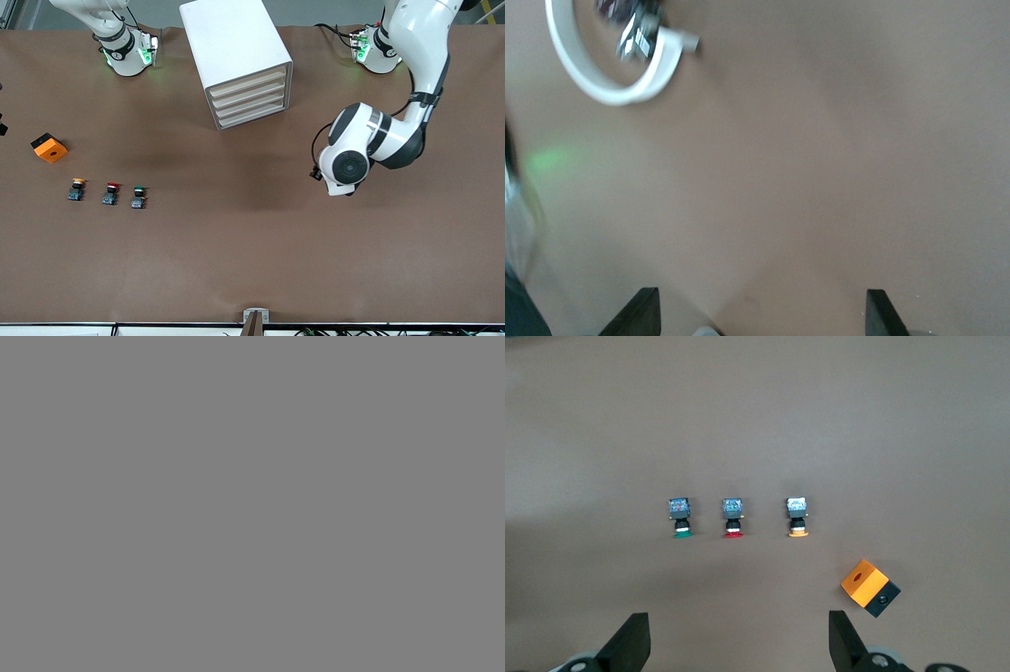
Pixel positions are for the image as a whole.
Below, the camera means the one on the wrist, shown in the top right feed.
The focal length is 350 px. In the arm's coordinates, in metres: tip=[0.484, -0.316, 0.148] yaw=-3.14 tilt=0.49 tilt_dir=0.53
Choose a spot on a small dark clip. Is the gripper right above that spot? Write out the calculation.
Small dark clip: at (629, 6)
Going straight down, the gripper lands at: (847, 196)
Gap right in the picture ≈ -0.203 m
Gap up in the picture ≈ 0.158 m
Picture right, in the arm's axes = (cos(yaw), sin(yaw)) = (cos(-3.14), sin(-3.14)) = (-1.000, -0.002)
Picture up, in the arm's axes = (-sin(yaw), cos(yaw)) = (0.002, -1.000)
Move = gap right × picture right + gap up × picture up = -0.203 × (-1.000, -0.002) + 0.158 × (0.002, -1.000) = (0.203, -0.158) m
Goal = tip + move = (0.484, -0.316) + (0.203, -0.158) = (0.687, -0.474) m
Distance to move = √(0.203² + (-0.158)²) = 0.257 m
Lined up (within 0.02 m)? 0.257 ≥ 0.02, so no
